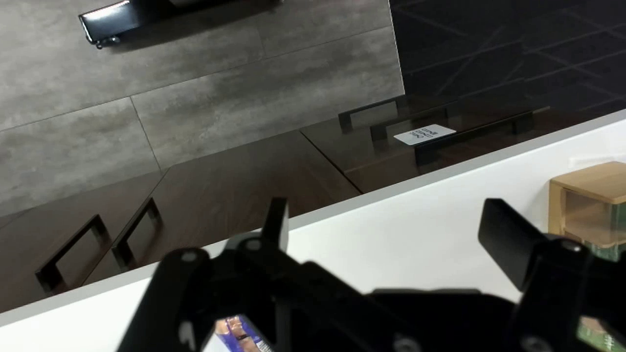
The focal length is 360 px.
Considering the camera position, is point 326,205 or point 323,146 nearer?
point 326,205

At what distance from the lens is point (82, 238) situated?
685 mm

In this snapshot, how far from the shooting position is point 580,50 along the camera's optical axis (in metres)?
1.44

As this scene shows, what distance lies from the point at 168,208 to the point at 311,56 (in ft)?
2.47

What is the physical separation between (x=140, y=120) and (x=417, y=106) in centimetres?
87.7

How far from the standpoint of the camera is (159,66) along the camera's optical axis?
1.14 meters

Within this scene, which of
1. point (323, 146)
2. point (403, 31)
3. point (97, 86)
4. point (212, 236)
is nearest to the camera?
point (212, 236)

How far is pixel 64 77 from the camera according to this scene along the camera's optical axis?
1.09 metres

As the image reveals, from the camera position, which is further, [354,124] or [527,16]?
[527,16]

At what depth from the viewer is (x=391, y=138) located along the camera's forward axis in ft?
2.62

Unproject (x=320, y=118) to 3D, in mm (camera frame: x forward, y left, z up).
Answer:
(1303, -20, 215)

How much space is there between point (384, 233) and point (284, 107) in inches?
33.80

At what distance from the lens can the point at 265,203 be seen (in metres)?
0.62

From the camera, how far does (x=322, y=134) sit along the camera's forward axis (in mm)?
1020

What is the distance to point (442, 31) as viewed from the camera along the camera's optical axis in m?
1.32

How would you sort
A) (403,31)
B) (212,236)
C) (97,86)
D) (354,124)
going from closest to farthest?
(212,236)
(354,124)
(97,86)
(403,31)

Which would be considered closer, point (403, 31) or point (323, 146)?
point (323, 146)

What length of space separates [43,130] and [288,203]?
0.98 meters

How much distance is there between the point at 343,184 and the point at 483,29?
3.627ft

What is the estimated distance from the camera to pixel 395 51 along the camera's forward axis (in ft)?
4.26

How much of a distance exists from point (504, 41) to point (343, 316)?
5.219 ft

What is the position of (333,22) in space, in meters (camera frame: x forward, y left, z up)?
(1.224, -0.062, 0.529)

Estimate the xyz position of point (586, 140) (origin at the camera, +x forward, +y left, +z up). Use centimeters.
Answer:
(52.1, -39.2, 5.4)
